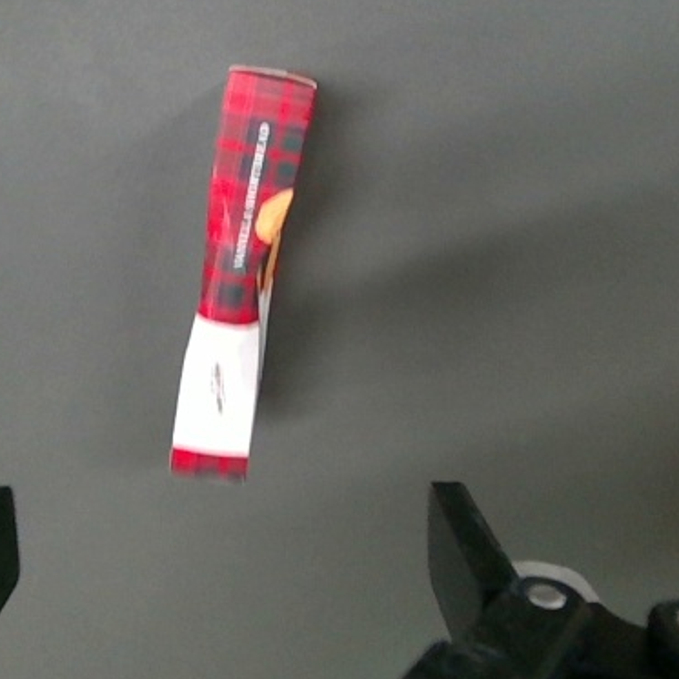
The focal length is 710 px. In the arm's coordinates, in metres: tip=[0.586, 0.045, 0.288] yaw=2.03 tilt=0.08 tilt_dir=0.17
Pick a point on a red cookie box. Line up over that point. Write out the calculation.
Red cookie box: pixel (243, 281)
Spot straight below the gripper: (249, 285)
Gap right in the image ~ -0.003 m
Gap up in the image ~ 0.003 m
Image right, in the arm's axes = (cos(yaw), sin(yaw)) = (cos(2.03), sin(2.03)) = (-0.443, 0.896)
Image up, in the arm's axes = (-sin(yaw), cos(yaw)) = (-0.896, -0.443)
Move = gap right * image right + gap up * image up = -0.003 * (-0.443, 0.896) + 0.003 * (-0.896, -0.443) = (-0.001, -0.004) m
New position = tip + move = (0.586, 0.045) + (-0.001, -0.004) = (0.585, 0.041) m
Length of the move = sqrt((-0.001)**2 + (-0.004)**2) = 0.004 m
Lined up before moving (within 0.02 m)? 0.004 < 0.02, so yes
